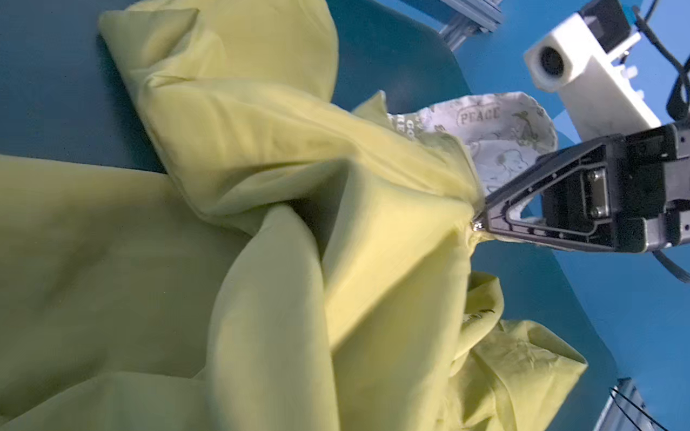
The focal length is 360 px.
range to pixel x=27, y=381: 0.150 m
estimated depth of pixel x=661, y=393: 0.617 m
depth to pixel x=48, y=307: 0.170 m
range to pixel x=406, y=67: 0.604 m
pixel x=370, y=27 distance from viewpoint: 0.588 m
